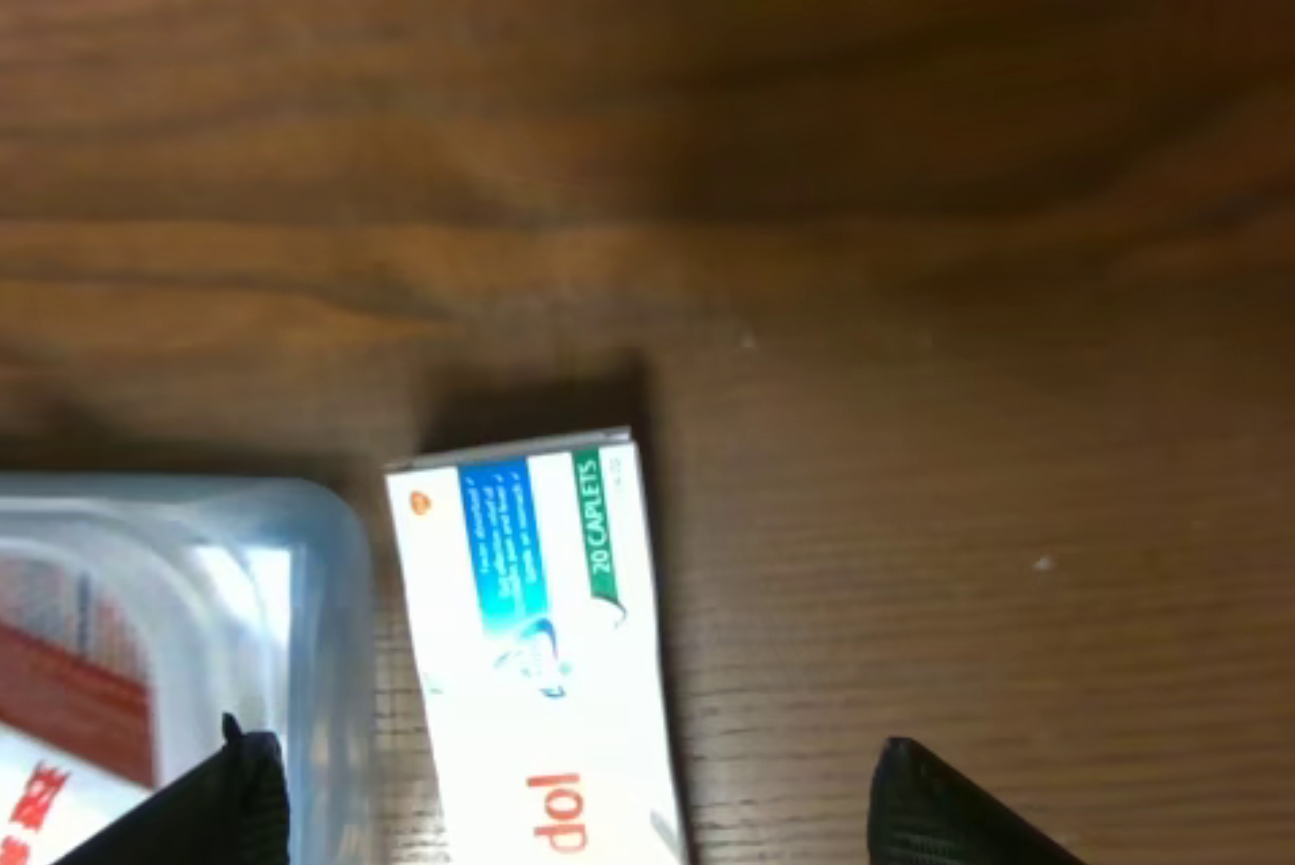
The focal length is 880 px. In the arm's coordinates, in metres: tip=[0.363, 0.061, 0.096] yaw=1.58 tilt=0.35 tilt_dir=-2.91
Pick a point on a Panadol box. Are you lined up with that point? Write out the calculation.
Panadol box: pixel (521, 513)
Going straight down, the gripper lands at: (611, 621)
Offset right in the picture ≈ -0.018 m
Offset up in the picture ≈ 0.021 m
Picture right, in the arm's axes = (cos(yaw), sin(yaw)) = (cos(1.58), sin(1.58)) = (-0.009, 1.000)
Picture up, in the arm's axes = (-sin(yaw), cos(yaw)) = (-1.000, -0.009)
Move = offset right × picture right + offset up × picture up = -0.018 × (-0.009, 1.000) + 0.021 × (-1.000, -0.009) = (-0.021, -0.018) m
Target = tip + move = (0.363, 0.061) + (-0.021, -0.018) = (0.342, 0.043) m
Distance to move = √((-0.021)² + (-0.018)²) = 0.028 m
Lined up (within 0.02 m)? 0.028 ≥ 0.02, so no
